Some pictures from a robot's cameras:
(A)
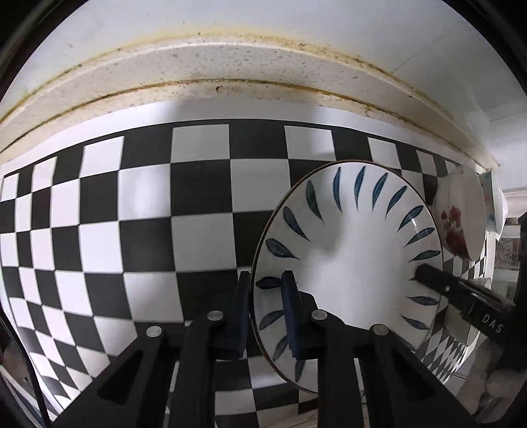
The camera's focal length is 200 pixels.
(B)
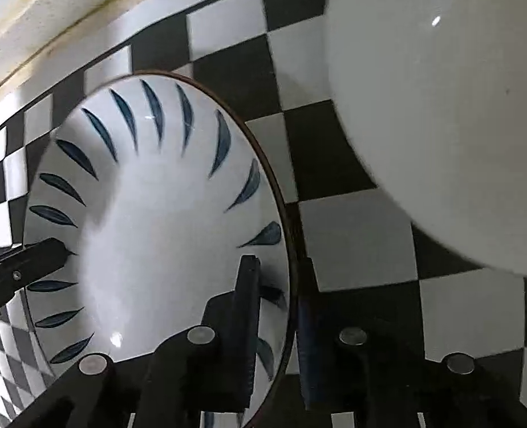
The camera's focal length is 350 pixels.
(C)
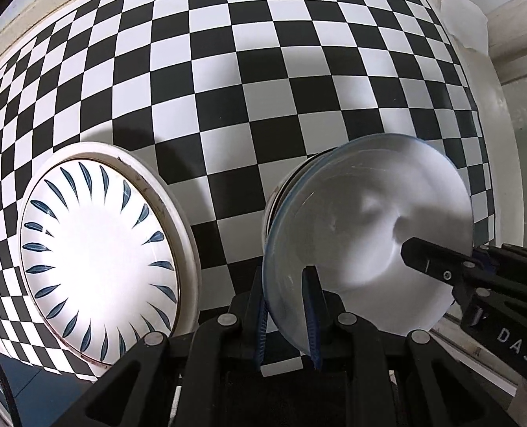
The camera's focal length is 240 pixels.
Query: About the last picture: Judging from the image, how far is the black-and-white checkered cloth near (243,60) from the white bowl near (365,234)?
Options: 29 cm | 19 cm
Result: 19 cm
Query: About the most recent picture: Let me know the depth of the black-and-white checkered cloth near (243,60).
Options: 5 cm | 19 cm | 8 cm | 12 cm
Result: 19 cm
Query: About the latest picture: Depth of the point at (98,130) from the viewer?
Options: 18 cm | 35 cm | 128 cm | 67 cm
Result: 18 cm
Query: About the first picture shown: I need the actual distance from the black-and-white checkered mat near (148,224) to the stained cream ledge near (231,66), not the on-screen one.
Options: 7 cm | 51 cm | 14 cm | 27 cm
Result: 14 cm
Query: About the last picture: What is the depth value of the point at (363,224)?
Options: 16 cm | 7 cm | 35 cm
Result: 16 cm
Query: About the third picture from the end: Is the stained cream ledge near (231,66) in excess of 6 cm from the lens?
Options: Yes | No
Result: Yes
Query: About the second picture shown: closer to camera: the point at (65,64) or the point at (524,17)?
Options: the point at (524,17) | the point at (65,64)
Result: the point at (524,17)
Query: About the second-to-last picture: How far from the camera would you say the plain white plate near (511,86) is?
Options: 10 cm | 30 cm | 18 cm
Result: 10 cm
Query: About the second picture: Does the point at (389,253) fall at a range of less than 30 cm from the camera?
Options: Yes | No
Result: Yes
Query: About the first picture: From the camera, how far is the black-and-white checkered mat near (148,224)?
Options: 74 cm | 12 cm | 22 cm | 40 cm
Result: 12 cm
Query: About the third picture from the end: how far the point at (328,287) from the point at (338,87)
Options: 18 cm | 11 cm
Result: 18 cm
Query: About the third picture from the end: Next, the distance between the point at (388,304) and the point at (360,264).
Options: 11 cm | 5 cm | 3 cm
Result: 5 cm
